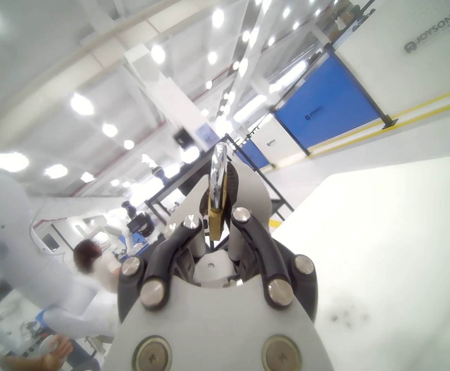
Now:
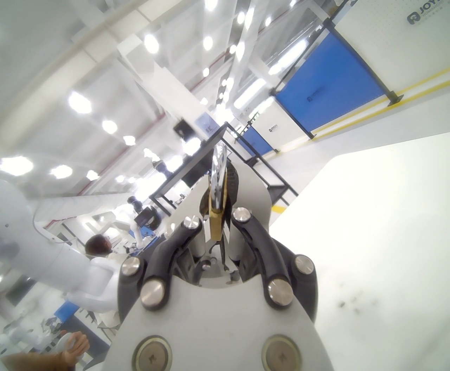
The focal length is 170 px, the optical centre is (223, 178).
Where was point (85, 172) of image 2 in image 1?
[81, 174]
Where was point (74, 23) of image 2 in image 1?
[84, 28]
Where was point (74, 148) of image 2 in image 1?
[71, 149]
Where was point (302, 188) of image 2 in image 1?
[298, 204]
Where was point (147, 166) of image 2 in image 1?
[144, 171]
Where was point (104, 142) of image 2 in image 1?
[102, 144]
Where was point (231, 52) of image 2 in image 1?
[234, 67]
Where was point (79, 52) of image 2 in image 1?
[86, 55]
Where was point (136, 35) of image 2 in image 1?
[144, 44]
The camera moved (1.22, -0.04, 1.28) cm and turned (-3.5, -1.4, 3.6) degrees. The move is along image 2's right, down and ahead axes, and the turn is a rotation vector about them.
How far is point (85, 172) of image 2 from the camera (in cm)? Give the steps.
In image 1: (81, 174)
Lens distortion: too large to triangulate
Depth by eye ≈ 511.2 cm
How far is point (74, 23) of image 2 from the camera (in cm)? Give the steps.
In image 1: (84, 28)
Lens distortion: too large to triangulate
Depth by eye ≈ 245.3 cm
